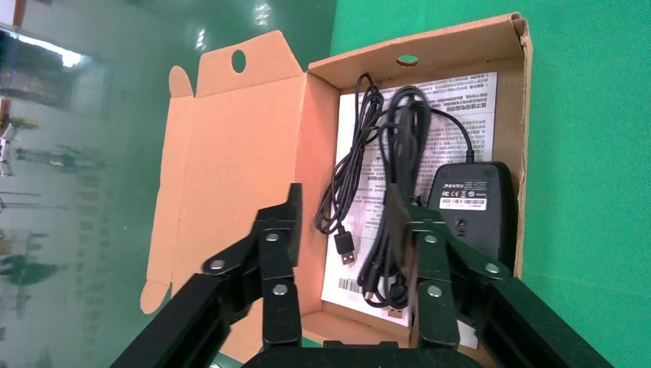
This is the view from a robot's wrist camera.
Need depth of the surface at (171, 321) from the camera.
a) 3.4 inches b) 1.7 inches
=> a
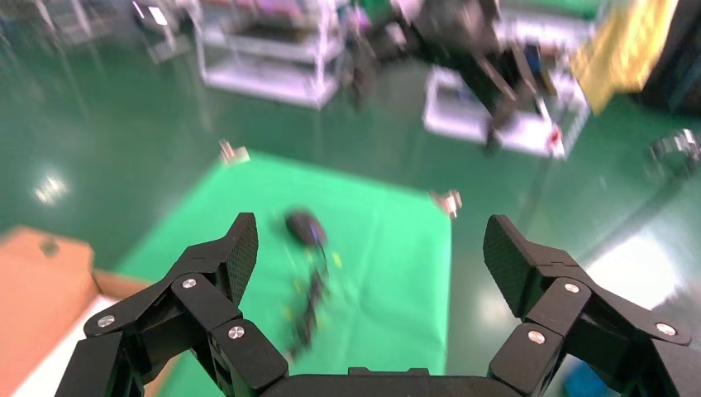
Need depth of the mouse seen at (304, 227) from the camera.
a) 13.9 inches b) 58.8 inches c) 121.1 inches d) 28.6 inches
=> d
